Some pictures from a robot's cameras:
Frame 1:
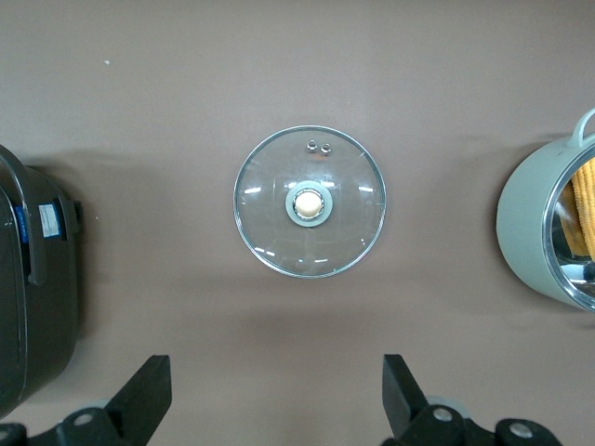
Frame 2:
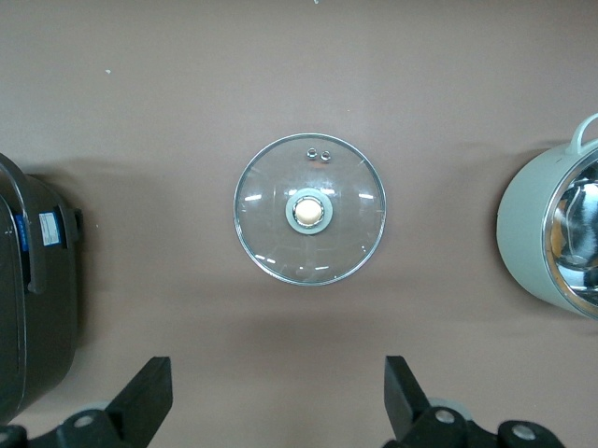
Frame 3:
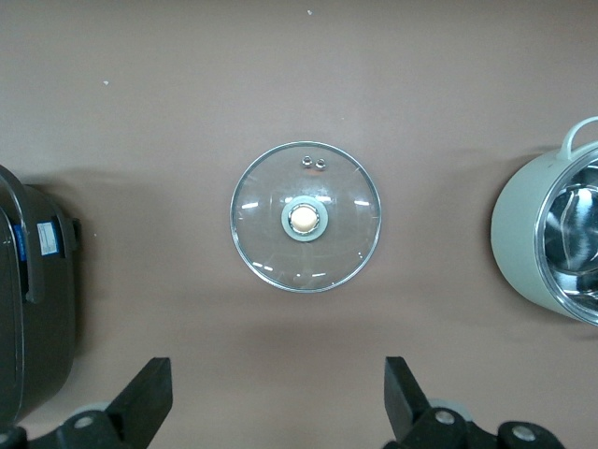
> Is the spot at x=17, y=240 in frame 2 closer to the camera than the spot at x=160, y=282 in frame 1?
yes
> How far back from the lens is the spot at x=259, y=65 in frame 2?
roughly 21.9 inches
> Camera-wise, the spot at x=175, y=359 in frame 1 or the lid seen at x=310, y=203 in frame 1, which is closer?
the lid seen at x=310, y=203 in frame 1
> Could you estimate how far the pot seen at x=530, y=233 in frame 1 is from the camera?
roughly 18.4 inches
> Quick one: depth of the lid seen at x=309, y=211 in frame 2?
roughly 20.9 inches
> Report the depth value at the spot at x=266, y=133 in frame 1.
roughly 22.1 inches
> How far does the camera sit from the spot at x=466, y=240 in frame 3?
roughly 22.7 inches
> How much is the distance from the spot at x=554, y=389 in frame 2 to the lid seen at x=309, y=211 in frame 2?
roughly 19.7 inches
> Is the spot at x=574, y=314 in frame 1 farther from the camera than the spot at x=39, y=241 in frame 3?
yes
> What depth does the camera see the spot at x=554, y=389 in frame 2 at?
roughly 23.2 inches
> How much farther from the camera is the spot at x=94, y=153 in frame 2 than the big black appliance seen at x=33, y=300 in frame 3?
4.5 inches
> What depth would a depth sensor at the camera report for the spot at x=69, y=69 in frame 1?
roughly 22.0 inches
